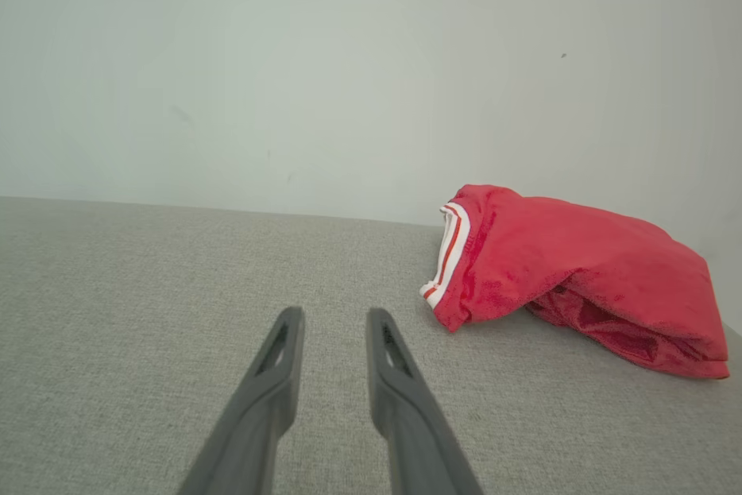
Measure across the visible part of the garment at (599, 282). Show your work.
True span ≈ 18.5 cm
Endpoints: (438, 251), (717, 306)
Apparent span = √((717 − 438)² + (306 − 251)²) = 284 px
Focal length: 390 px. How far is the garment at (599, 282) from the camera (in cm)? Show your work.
Distance = focal length × true span / apparent span = 390 × 18.5 / 284 = 25.4 cm
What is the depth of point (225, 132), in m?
0.605
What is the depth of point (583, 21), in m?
0.506
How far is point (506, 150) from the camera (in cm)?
59.4
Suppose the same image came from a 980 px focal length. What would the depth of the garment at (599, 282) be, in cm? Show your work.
Distance = focal length × true span / apparent span = 980 × 18.5 / 284 = 63.8 cm
